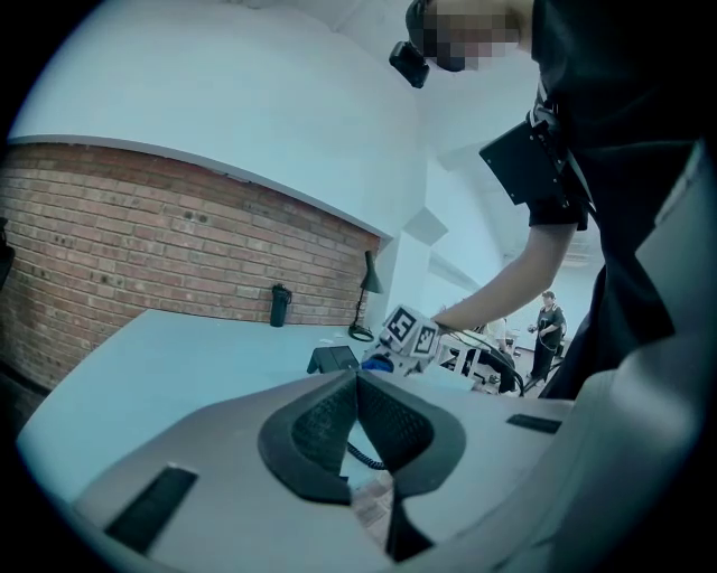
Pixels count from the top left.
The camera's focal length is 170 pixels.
the telephone at [332, 360] depth estimate (centimetres): 42.7
the surface at [341, 153] depth estimate (centimetres): 79.5
distant one of the surface at [214, 240], the surface at [365, 325]: surface at [365, 325]
point-to-point distance the telephone at [332, 360]–the surface at [245, 143] (centimetres): 90.7
range the surface at [365, 325] to the surface at [450, 153] (centimetres): 147.8
